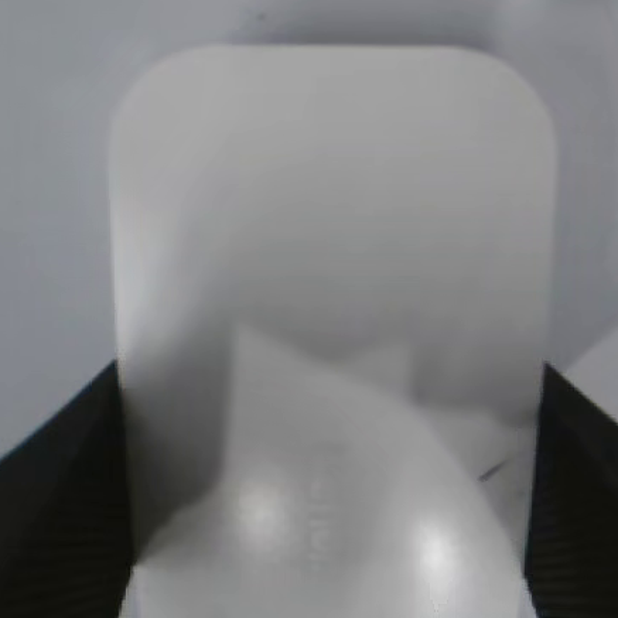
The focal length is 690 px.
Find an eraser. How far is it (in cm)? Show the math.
Pixel: (330, 265)
Edge pixels: (116, 331), (545, 331)
Span in the image = 545 - 116 = 429 px
Physical span: about 6.1 cm
Depth = focal length * physical span / span in the image = 690 * 6.1 / 429 = 9.8 cm
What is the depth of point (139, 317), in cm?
9.9
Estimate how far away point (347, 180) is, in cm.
9.6
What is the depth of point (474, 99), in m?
0.095
